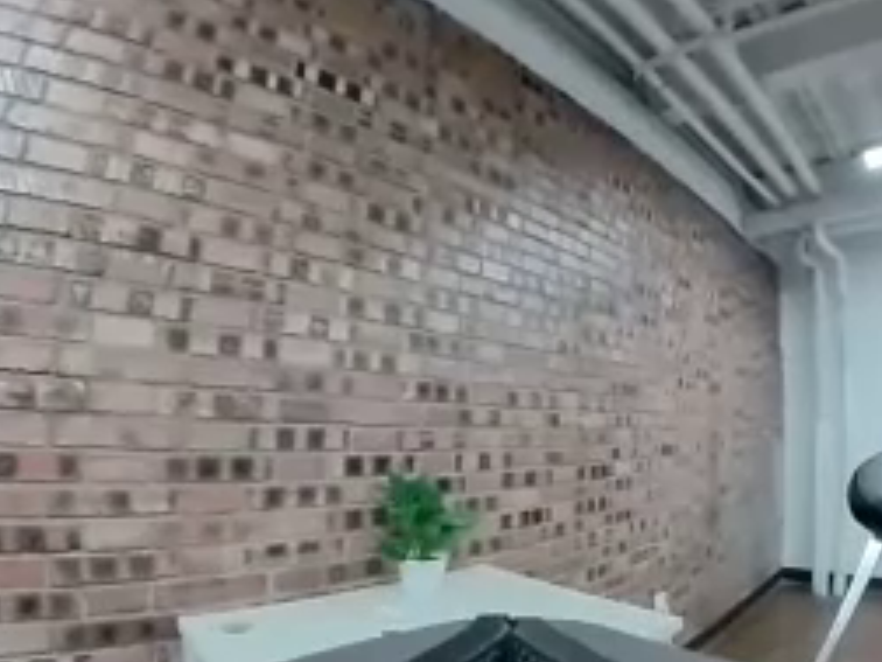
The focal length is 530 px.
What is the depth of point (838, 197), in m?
2.80
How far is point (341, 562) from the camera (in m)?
1.12
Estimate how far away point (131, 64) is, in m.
0.82
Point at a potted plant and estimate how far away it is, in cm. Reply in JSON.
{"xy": [428, 527], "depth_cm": 111.2}
